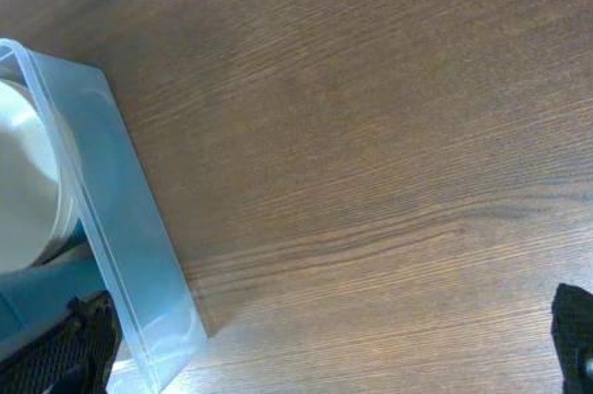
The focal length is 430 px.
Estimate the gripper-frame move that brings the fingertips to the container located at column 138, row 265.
Left by 6.2 in; down by 6.3 in; forward by 8.4 in
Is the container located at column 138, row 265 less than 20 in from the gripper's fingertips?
Yes
